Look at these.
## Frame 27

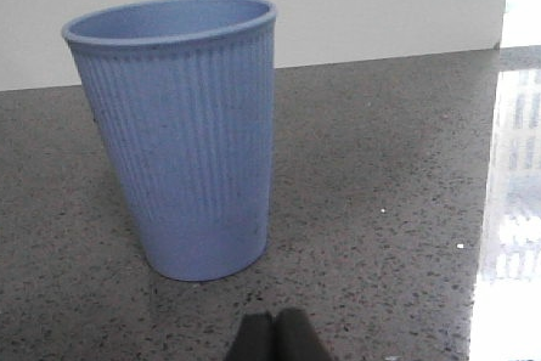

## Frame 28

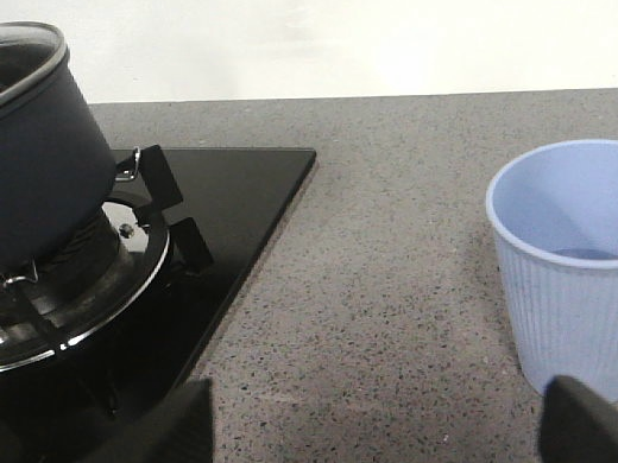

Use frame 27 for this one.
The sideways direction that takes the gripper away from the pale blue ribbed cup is right.
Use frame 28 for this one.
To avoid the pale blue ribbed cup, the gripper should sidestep left.
